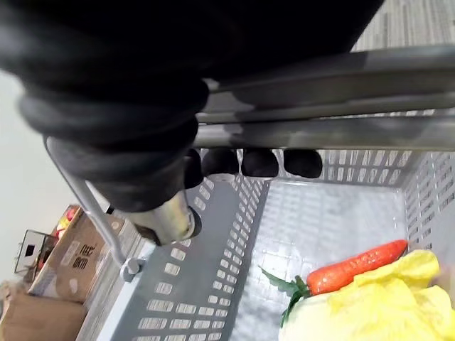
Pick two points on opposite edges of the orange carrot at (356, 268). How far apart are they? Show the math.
True size ≈ 12.3 cm
Opposite edges: (307, 286), (403, 251)
Size in pixels = √((403 − 307)² + (286 − 251)²) = 102 px
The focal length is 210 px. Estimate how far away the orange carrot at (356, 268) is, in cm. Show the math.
Depth = focal length × true size ÷ size in pixels = 210 × 12.3 ÷ 102 = 25.3 cm
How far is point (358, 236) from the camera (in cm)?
30.2
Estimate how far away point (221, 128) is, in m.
0.09
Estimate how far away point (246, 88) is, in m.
0.07
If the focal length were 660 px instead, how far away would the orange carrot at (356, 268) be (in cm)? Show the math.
Depth = focal length × true size ÷ size in pixels = 660 × 12.3 ÷ 102 = 79.6 cm
